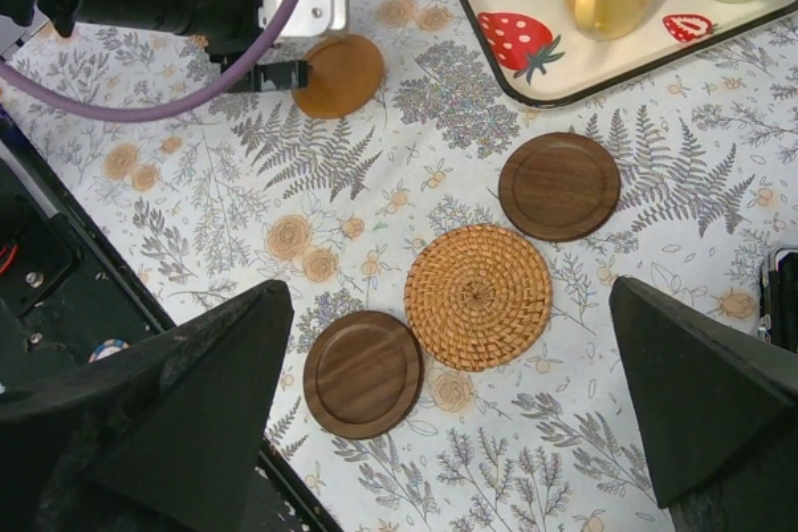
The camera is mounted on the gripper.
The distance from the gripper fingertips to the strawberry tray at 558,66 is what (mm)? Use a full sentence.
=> Measured from the fingertips, the strawberry tray at 558,66 is 365 mm away.
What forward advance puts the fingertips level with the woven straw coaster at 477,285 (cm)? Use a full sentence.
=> The gripper's remaining advance to be level with the woven straw coaster at 477,285 is 14.8 cm.
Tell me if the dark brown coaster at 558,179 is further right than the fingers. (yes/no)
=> Yes
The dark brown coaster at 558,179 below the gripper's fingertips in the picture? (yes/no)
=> No.
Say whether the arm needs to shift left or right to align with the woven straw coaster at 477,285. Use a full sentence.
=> The side of the gripper that the woven straw coaster at 477,285 is on is the right.
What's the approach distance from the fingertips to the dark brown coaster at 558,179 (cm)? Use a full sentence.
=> Along the tool axis, the dark brown coaster at 558,179 sits beyond the tool tip by 21.8 cm.
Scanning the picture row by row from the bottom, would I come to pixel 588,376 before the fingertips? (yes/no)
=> Yes.
